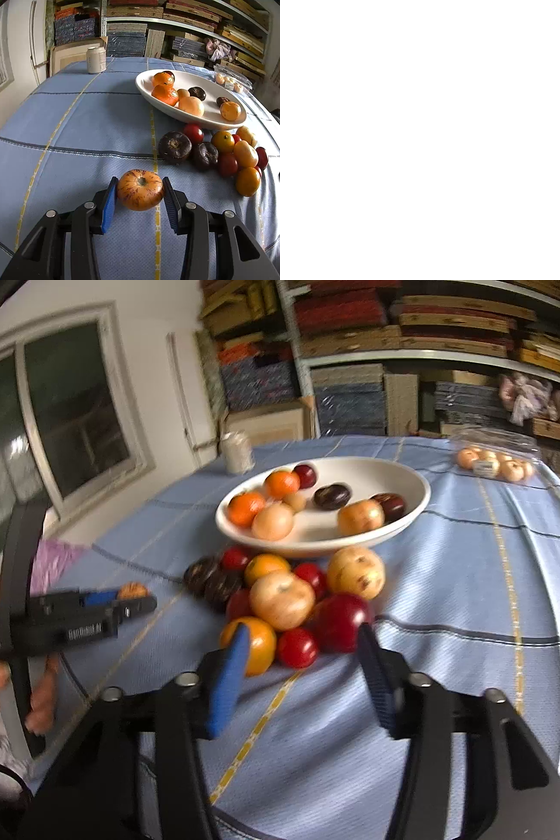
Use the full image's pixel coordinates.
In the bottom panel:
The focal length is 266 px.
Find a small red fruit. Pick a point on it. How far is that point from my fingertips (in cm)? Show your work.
Where the fingertips would meet: at (304, 636), depth: about 12.9 cm
Small red fruit: at (297, 646), depth: about 16.4 cm
Forward = object depth - fingertip depth = 16.4 - 12.9 = 3.5 cm
Right of the fingertips: about -0.4 cm
Down from the fingertips: about 1.7 cm
Straight-line distance = sqrt(forward^2 + right^2 + down^2) = sqrt(3.5^2 + (-0.4)^2 + 1.7^2) = 3.9 cm
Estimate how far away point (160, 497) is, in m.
0.523
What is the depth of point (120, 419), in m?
1.054
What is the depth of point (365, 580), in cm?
18.4
